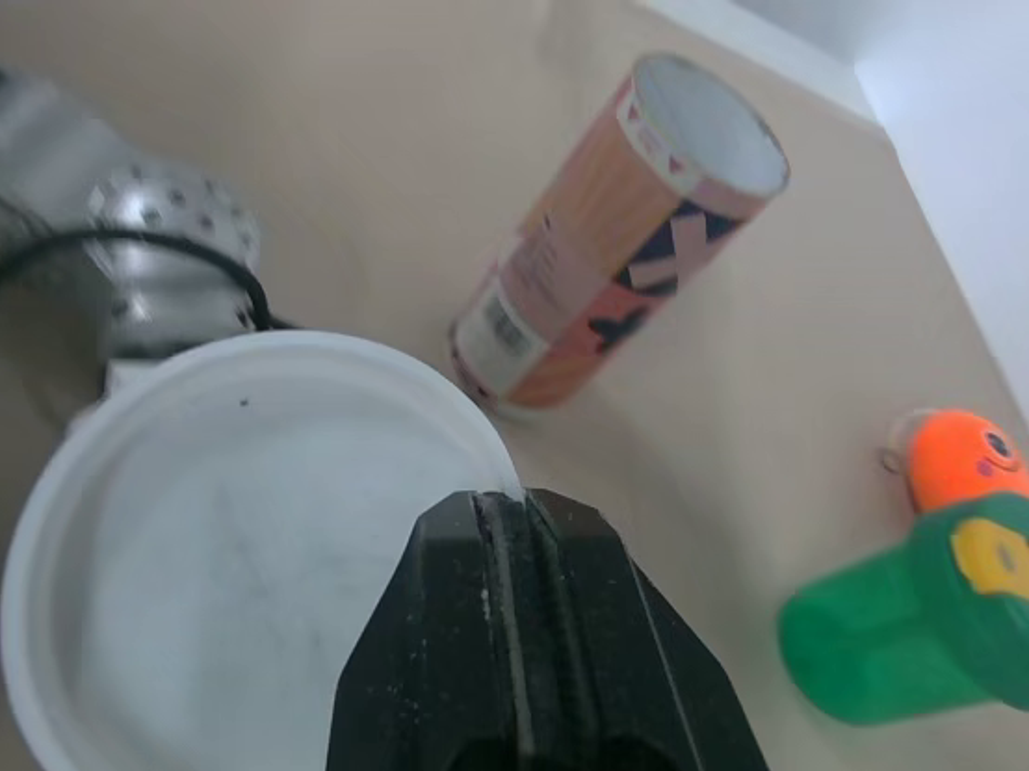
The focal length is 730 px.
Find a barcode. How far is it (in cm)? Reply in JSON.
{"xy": [509, 335], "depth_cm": 30.0}
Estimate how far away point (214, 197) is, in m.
0.238
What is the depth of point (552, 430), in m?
0.334
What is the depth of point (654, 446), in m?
0.356
